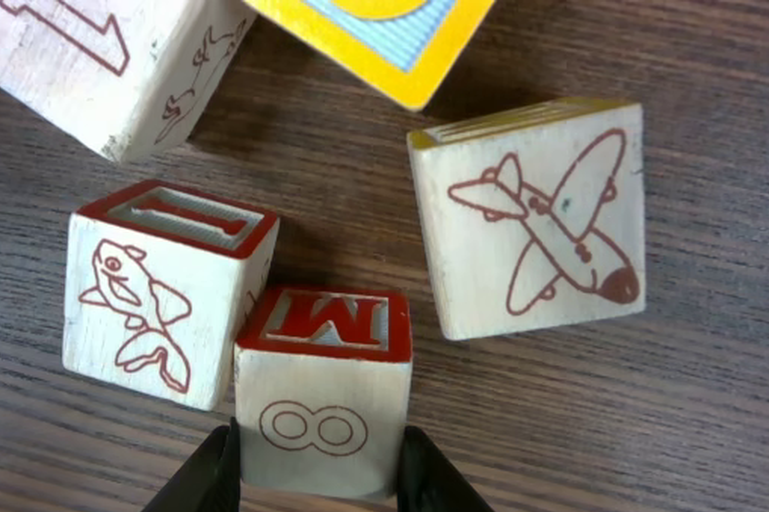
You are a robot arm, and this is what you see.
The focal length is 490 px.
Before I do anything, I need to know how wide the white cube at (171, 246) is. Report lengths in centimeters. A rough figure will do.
3 centimeters
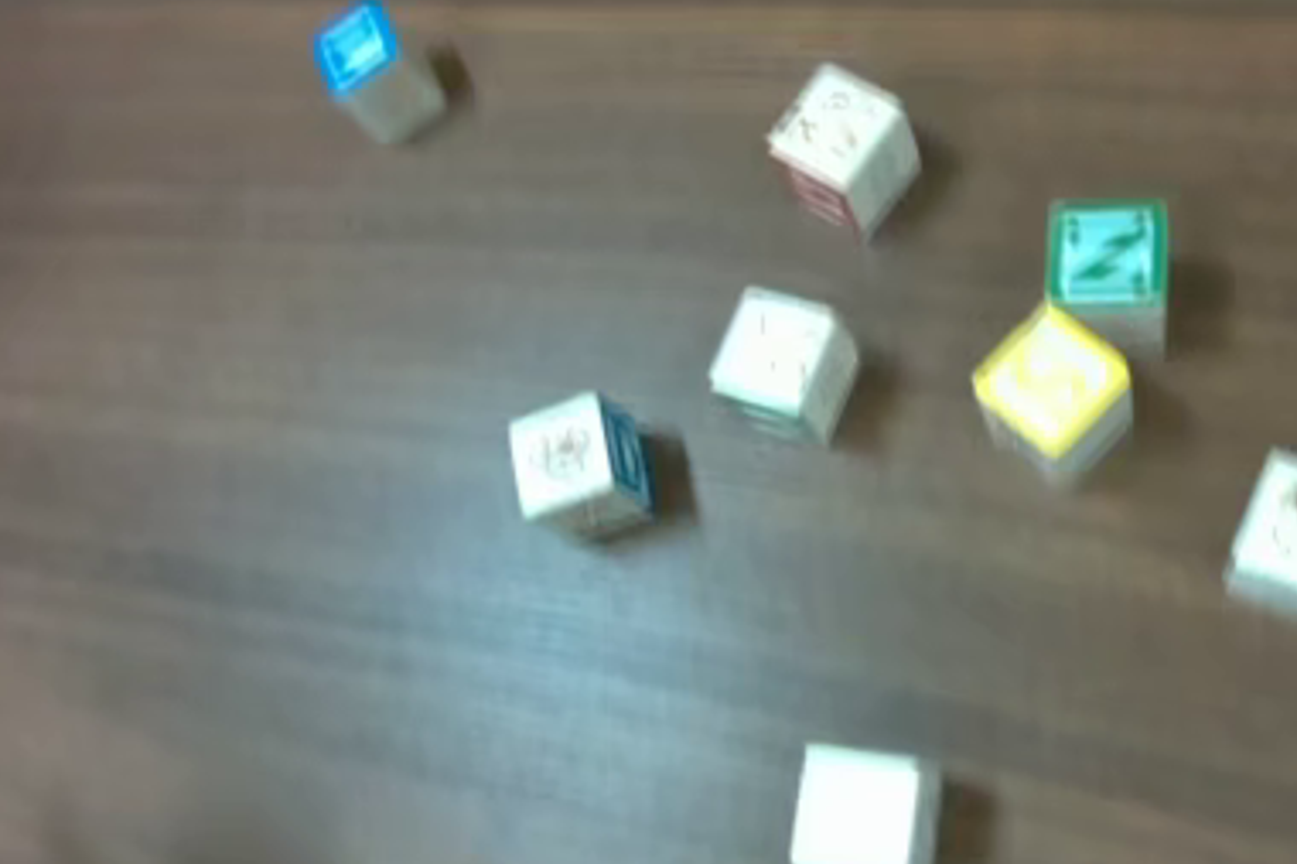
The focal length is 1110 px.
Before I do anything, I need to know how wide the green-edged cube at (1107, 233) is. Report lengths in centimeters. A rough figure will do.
3 centimeters
